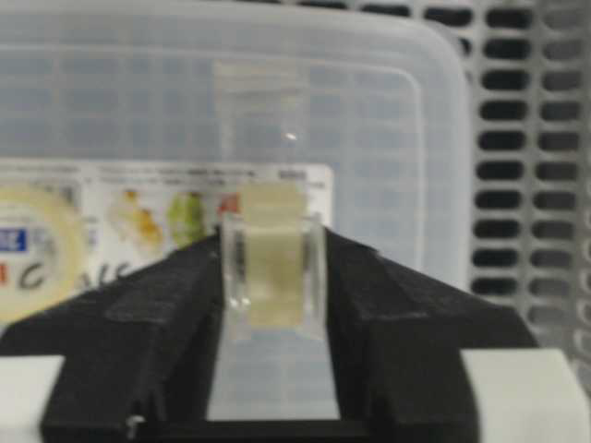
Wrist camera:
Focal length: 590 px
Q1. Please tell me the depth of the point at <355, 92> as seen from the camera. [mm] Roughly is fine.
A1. 196 millimeters

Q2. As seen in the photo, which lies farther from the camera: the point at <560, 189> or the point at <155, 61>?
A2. the point at <560, 189>

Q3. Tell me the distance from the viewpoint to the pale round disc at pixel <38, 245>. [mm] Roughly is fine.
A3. 189 millimeters

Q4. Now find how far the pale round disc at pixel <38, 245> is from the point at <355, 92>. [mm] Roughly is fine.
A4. 115 millimeters

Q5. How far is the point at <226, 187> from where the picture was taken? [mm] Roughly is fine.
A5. 194 millimeters

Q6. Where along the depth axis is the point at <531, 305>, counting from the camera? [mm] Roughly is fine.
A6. 291 millimeters

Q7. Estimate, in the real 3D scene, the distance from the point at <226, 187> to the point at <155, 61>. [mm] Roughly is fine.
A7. 47 millimeters

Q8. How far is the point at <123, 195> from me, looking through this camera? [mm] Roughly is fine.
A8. 191 millimeters

